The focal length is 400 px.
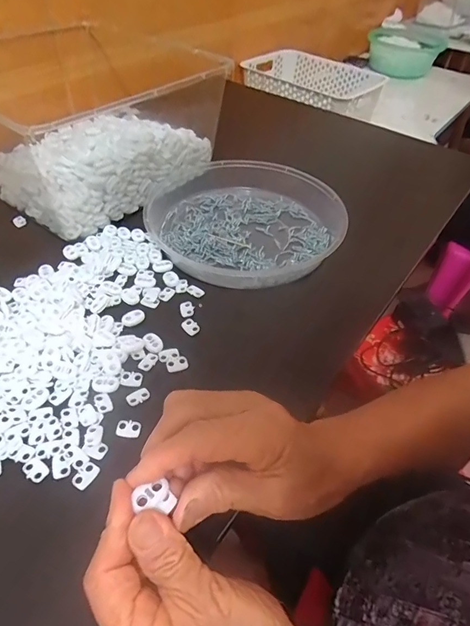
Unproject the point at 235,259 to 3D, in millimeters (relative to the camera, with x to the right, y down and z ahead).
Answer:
(1, -62, 464)

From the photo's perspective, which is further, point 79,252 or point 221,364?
point 79,252

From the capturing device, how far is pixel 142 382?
1.132 feet

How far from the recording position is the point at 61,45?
63.3 centimetres

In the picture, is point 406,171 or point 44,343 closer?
point 44,343

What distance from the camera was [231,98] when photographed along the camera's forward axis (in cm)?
90.8

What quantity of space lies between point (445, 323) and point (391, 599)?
60.9cm

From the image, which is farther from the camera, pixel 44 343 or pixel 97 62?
pixel 97 62

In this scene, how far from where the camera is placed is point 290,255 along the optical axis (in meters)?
0.468

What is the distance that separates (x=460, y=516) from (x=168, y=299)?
0.329 metres

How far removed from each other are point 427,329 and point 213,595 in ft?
2.388

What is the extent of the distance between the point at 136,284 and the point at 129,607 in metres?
0.299

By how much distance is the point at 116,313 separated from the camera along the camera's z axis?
39.7 centimetres

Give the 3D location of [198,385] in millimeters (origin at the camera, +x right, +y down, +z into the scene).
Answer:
(-32, 63, 353)

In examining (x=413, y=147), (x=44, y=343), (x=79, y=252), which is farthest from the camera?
(x=413, y=147)

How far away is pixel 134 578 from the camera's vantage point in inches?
7.48

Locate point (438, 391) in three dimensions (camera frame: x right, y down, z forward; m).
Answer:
(0.155, 0.060, 0.306)

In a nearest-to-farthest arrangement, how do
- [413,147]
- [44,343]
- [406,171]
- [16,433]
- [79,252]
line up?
1. [16,433]
2. [44,343]
3. [79,252]
4. [413,147]
5. [406,171]

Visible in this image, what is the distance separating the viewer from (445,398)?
0.990 ft

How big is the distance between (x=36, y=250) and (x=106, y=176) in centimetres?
11.8

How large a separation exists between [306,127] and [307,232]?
0.488 meters

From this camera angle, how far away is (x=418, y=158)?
79.0 cm

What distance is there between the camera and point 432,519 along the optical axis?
1.146ft
